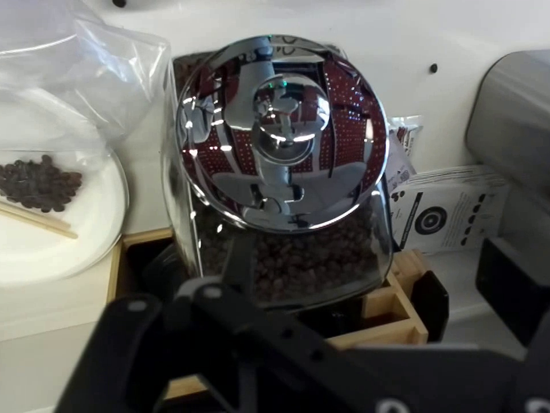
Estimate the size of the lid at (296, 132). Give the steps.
Actual span ≈ 12.2 cm
Edges: (179, 140), (385, 127)
Span in pixels = √((385 − 179)² + (140 − 127)²) = 206 px
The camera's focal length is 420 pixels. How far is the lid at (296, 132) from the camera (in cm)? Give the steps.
Depth = focal length × actual span / span in pixels = 420 × 12.2 / 206 = 24.9 cm
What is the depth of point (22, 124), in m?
0.351
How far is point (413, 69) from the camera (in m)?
0.415
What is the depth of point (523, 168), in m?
0.402
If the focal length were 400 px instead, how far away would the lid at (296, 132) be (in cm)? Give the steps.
Depth = focal length × actual span / span in pixels = 400 × 12.2 / 206 = 23.7 cm
